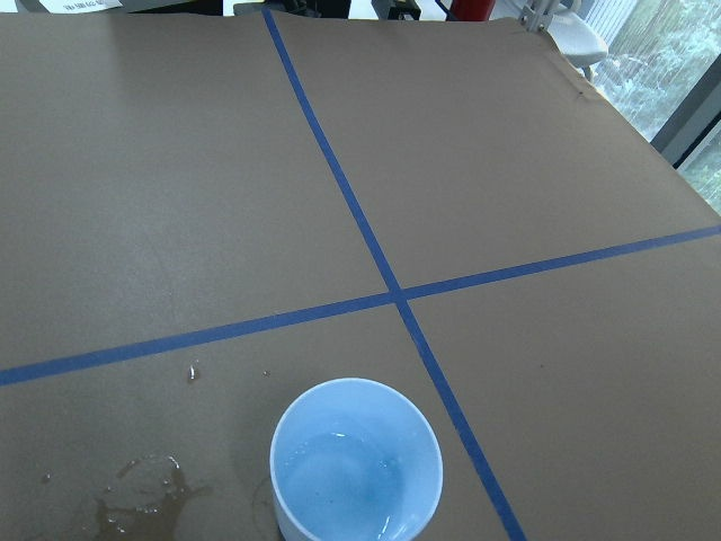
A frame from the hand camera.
Of the surface at (x=371, y=231) and the surface at (x=462, y=438), which sits deeper in the scene?
the surface at (x=371, y=231)

Tell me how much more distant the surface at (x=415, y=90) is than the surface at (x=41, y=510).
approx. 329 mm

Can you measure the surface at (x=605, y=324) to the surface at (x=371, y=231)?
approx. 206 mm

From this vantage point, how far off is the surface at (x=605, y=324)?
approx. 425 mm

The surface at (x=681, y=433) or the surface at (x=461, y=56), which one's closer?
the surface at (x=681, y=433)

Taking depth into account, what's the distance between the surface at (x=41, y=510) and the surface at (x=415, y=90)?
approx. 511 mm

